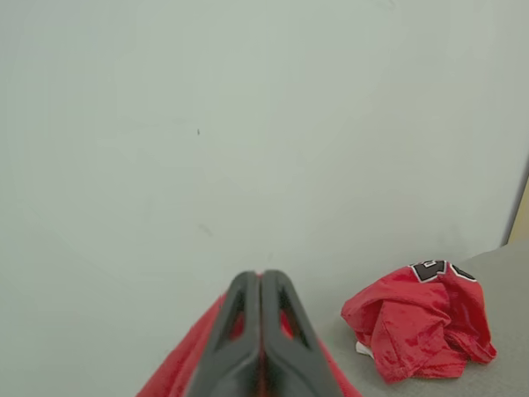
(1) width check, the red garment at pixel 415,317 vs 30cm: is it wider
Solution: No
